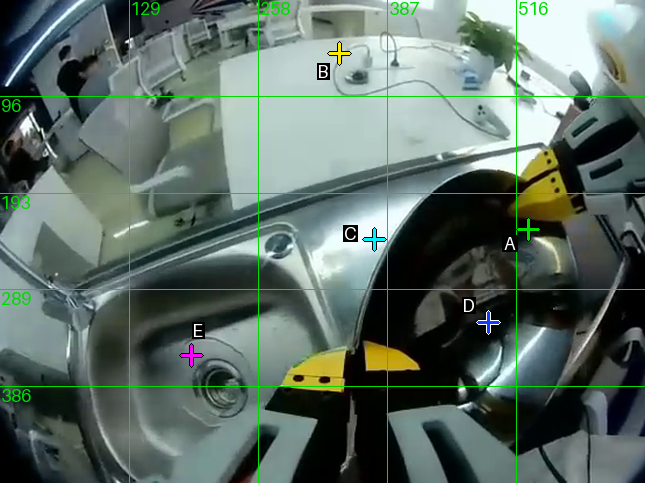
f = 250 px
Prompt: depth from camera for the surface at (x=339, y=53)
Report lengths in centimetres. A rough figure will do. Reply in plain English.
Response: Its depth is about 83 centimetres.

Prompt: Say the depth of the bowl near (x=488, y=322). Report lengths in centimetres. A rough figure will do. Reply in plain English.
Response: About 15 centimetres from the camera.

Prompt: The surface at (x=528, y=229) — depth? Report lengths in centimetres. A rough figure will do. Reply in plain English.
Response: 13 centimetres.

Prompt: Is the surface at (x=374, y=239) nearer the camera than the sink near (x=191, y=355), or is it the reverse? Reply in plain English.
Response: Closer: the surface at (x=374, y=239)

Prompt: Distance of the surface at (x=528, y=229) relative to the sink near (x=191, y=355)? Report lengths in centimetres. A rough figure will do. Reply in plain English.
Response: About 51 centimetres.

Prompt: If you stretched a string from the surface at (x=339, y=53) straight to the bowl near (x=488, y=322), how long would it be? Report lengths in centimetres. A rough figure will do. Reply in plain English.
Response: Estimated: 111 centimetres.

